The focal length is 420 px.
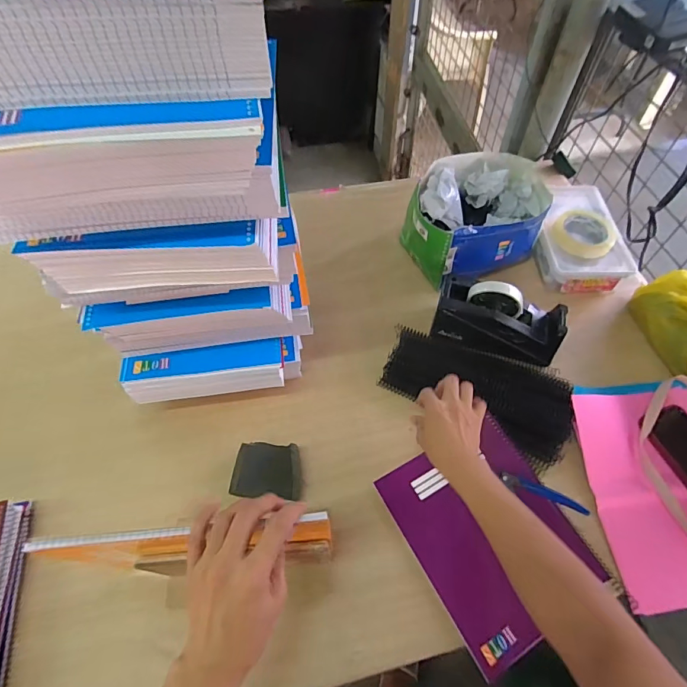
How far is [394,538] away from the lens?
1.810ft

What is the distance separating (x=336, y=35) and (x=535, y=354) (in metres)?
2.206

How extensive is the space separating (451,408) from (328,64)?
2.379 meters

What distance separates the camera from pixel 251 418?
0.655m

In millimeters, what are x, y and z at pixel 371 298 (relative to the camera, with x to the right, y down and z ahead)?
(52, -83, 772)

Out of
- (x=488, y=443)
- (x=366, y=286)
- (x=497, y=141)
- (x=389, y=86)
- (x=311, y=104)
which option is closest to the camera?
(x=488, y=443)

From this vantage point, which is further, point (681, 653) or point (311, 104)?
point (311, 104)

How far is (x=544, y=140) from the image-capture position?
3.249 ft

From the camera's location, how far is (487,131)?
124.4cm

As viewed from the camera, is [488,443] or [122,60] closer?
[122,60]

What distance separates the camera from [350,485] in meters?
0.594

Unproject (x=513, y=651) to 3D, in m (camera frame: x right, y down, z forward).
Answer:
(0.199, 0.359, 0.491)

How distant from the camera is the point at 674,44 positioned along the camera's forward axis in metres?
0.662

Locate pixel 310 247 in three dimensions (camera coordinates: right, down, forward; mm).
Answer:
(-63, -190, 833)

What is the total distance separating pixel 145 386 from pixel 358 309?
36.1 cm

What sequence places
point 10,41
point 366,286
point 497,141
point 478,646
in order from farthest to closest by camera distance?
point 497,141 > point 366,286 > point 478,646 > point 10,41

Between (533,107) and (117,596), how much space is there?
1.206 meters

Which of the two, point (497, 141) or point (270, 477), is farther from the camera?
point (497, 141)

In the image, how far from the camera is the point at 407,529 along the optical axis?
1.893 feet

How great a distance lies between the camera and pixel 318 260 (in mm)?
818

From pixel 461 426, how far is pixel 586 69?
33.83 inches

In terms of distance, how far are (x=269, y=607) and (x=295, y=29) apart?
8.140ft

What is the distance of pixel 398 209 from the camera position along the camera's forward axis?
884 mm
